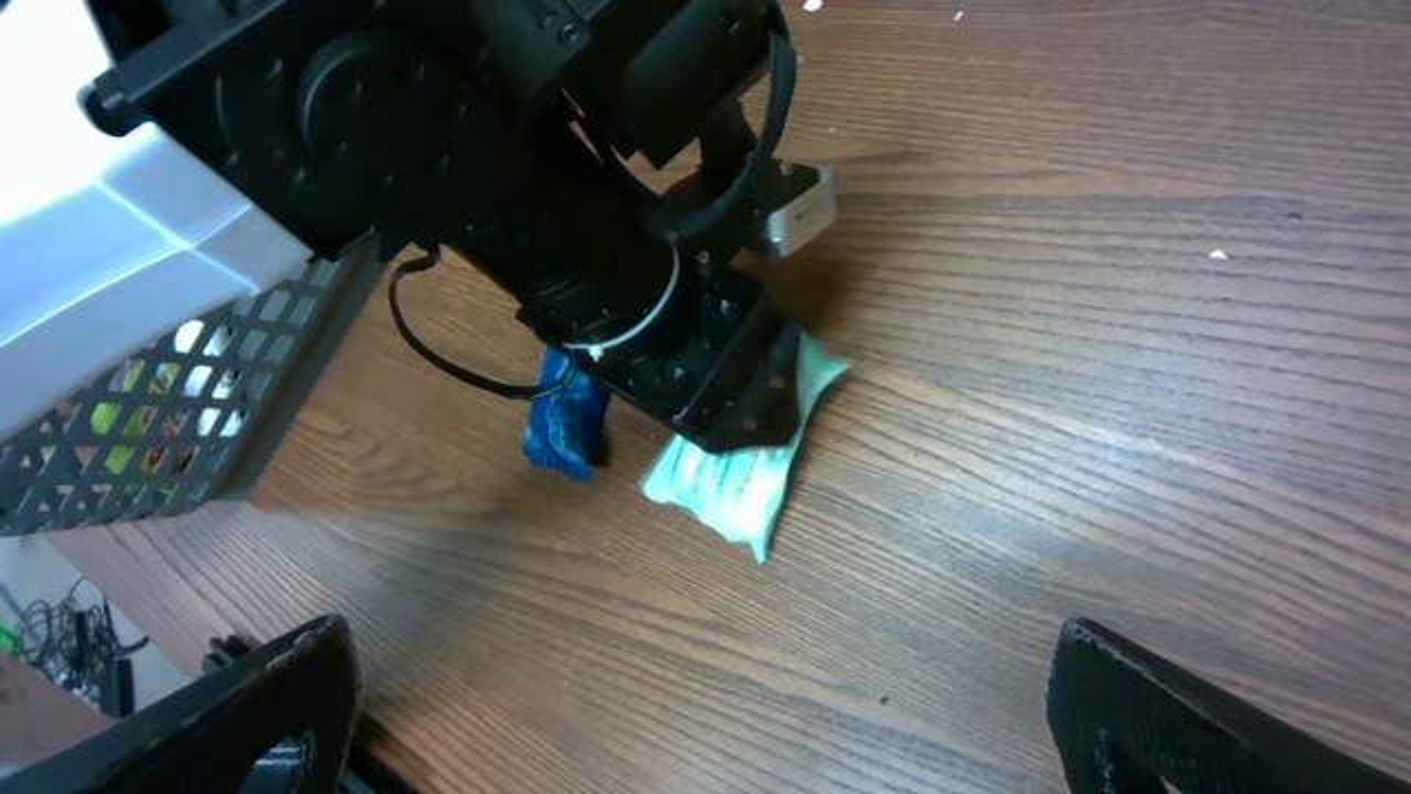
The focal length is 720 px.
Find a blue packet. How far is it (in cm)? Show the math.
Pixel: (563, 420)
Edge pixels: (533, 406), (603, 423)
Size in pixels = sqrt((603 - 533)^2 + (423 - 406)^2) = 72 px
Real size: about 4.5 cm
Distance from the camera = focal length * real size / size in pixels = 720 * 4.5 / 72 = 45.0 cm
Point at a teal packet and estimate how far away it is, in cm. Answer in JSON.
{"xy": [739, 475], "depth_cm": 39.0}
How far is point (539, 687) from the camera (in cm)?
45.8
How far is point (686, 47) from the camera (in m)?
0.206
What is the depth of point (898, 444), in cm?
37.7
